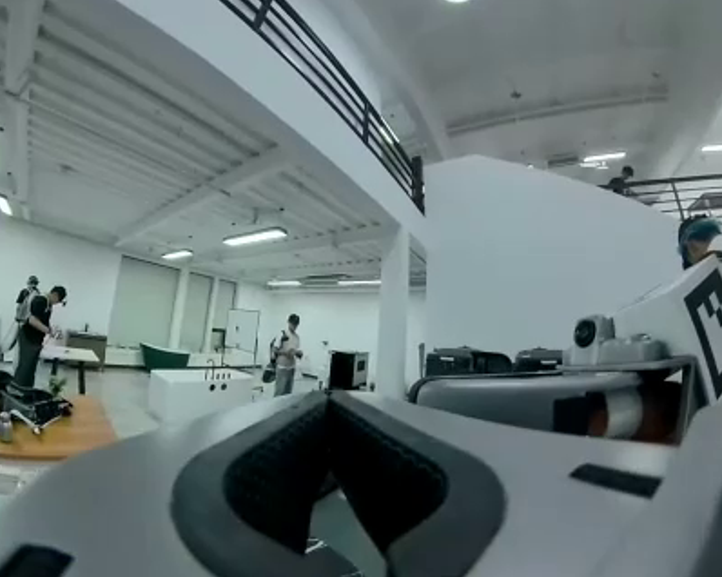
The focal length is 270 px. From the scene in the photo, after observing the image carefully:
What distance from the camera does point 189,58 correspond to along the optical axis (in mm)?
887

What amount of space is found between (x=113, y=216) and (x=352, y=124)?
4225mm

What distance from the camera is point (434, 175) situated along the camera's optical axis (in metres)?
4.022

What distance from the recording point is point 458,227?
3775mm

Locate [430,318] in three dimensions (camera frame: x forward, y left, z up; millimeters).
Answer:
(3758, -958, -415)

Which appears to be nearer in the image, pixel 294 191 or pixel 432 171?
pixel 294 191

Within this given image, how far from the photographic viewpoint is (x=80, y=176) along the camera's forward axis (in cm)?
216.1

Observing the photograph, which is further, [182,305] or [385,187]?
[182,305]

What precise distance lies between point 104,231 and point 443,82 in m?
7.683

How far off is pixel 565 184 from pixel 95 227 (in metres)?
8.151

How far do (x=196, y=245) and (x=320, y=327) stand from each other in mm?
3231

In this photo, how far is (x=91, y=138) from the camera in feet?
5.200

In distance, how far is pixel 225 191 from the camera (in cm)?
237.8

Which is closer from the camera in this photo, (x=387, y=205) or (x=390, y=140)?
(x=387, y=205)

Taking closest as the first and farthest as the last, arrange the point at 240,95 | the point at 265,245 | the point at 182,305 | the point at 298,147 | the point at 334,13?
1. the point at 240,95
2. the point at 298,147
3. the point at 334,13
4. the point at 265,245
5. the point at 182,305

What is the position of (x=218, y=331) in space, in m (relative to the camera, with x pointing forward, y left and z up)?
(5.571, 3.130, -1.002)

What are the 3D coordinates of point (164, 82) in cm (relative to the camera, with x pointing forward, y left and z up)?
(121.9, 126.7, 134.7)

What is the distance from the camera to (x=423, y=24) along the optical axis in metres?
3.371

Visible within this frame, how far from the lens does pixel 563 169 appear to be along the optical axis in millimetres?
6591

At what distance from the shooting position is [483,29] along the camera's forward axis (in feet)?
11.014

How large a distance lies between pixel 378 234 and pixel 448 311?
1.414m

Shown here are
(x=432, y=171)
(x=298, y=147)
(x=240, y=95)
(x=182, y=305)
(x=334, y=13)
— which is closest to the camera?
(x=240, y=95)

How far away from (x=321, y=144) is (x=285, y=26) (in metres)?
1.131
